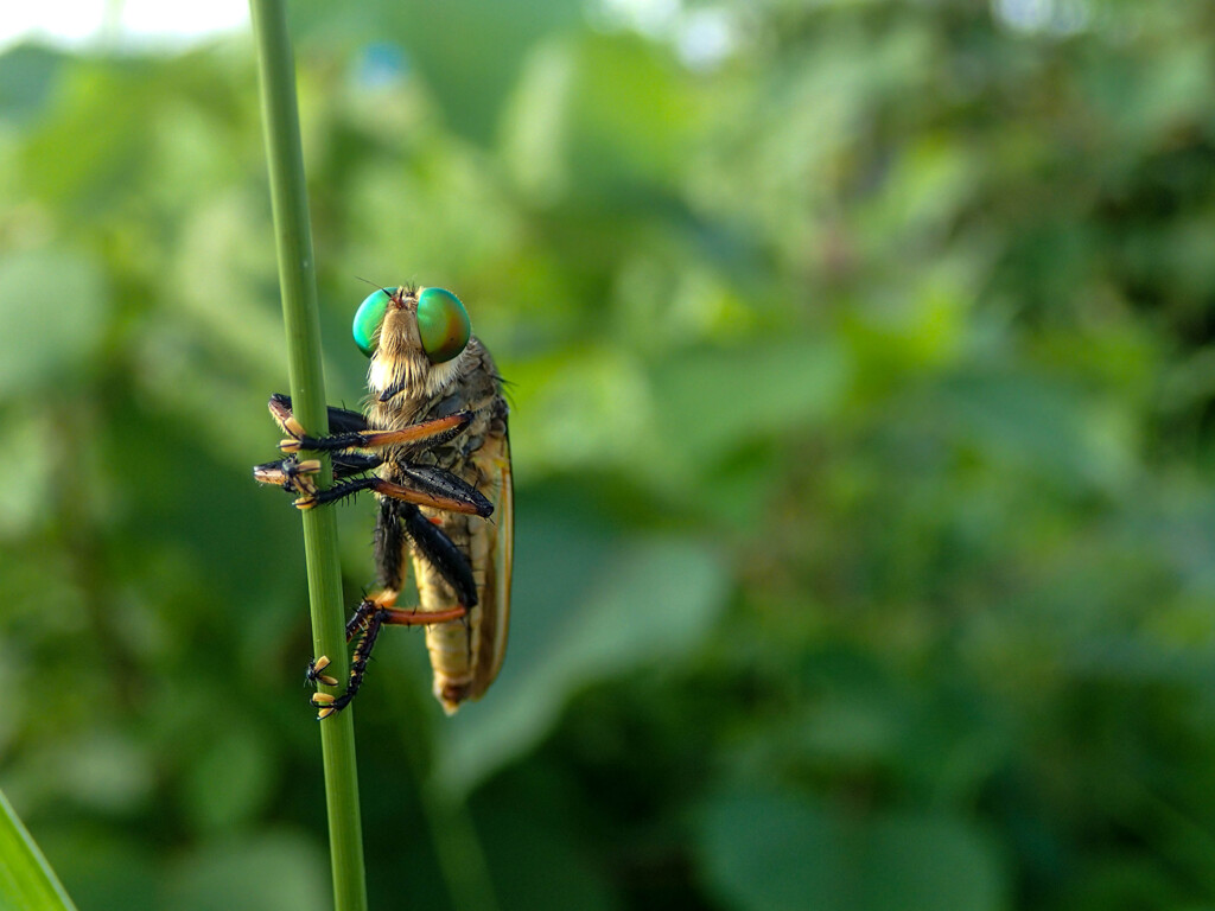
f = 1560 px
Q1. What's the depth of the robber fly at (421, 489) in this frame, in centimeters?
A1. I'd estimate 8.5 cm.

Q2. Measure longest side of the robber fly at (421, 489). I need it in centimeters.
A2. Around 2.4 cm long.

